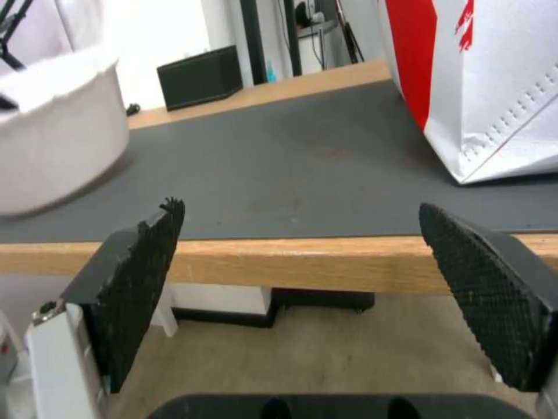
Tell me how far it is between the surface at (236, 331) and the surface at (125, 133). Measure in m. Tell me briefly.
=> It comes to 0.955 metres.
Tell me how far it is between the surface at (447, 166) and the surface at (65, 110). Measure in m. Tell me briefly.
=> It comes to 0.431 metres.
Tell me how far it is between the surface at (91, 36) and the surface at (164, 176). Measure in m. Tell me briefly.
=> It comes to 0.875 metres.
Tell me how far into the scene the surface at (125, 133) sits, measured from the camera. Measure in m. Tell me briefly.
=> It's about 0.447 metres away.
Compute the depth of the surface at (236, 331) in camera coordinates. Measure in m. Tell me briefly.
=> About 1.263 metres from the camera.
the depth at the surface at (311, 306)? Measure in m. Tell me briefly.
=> I'd say 1.265 metres.
